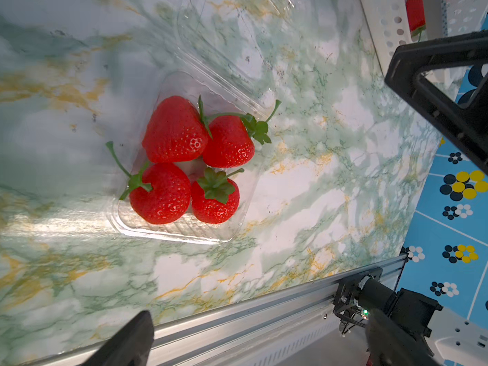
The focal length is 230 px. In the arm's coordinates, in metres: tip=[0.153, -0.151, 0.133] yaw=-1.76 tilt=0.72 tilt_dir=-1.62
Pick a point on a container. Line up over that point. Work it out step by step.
Container: at (179, 233)
Where the gripper would land: (163, 227)
Error right in the picture ≈ 0.018 m
Error up in the picture ≈ -0.022 m
Picture right, in the arm's axes = (cos(yaw), sin(yaw)) = (cos(-1.76), sin(-1.76)) = (-0.188, -0.982)
Picture up, in the arm's axes = (-sin(yaw), cos(yaw)) = (0.982, -0.188)
Move = error right × picture right + error up × picture up = 0.018 × (-0.188, -0.982) + (-0.022) × (0.982, -0.188) = (-0.025, -0.014) m
Target = tip + move = (0.153, -0.151) + (-0.025, -0.014) = (0.128, -0.165) m
Distance to move = √((-0.025)² + (-0.014)²) = 0.029 m
Lined up before moving (within 0.02 m)? 0.029 ≥ 0.02, so no
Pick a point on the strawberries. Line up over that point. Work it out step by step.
Strawberries: at (175, 131)
Where the gripper would land: (163, 227)
Error right in the picture ≈ 0.016 m
Error up in the picture ≈ 0.062 m
Picture right, in the arm's axes = (cos(yaw), sin(yaw)) = (cos(-1.76), sin(-1.76)) = (-0.188, -0.982)
Picture up, in the arm's axes = (-sin(yaw), cos(yaw)) = (0.982, -0.188)
Move = error right × picture right + error up × picture up = 0.016 × (-0.188, -0.982) + 0.062 × (0.982, -0.188) = (0.058, -0.027) m
Target = tip + move = (0.153, -0.151) + (0.058, -0.027) = (0.211, -0.178) m
Distance to move = √(0.058² + (-0.027)²) = 0.064 m
Lined up before moving (within 0.02 m)? 0.064 ≥ 0.02, so no
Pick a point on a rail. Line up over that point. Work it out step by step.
Rail: at (235, 319)
Where the gripper would land: (163, 227)
Error right in the picture ≈ 0.074 m
Error up in the picture ≈ -0.156 m
Picture right, in the arm's axes = (cos(yaw), sin(yaw)) = (cos(-1.76), sin(-1.76)) = (-0.188, -0.982)
Picture up, in the arm's axes = (-sin(yaw), cos(yaw)) = (0.982, -0.188)
Move = error right × picture right + error up × picture up = 0.074 × (-0.188, -0.982) + (-0.156) × (0.982, -0.188) = (-0.167, -0.043) m
Target = tip + move = (0.153, -0.151) + (-0.167, -0.043) = (-0.014, -0.194) m
Distance to move = √((-0.167)² + (-0.043)²) = 0.172 m
Lined up before moving (within 0.02 m)? 0.172 ≥ 0.02, so no
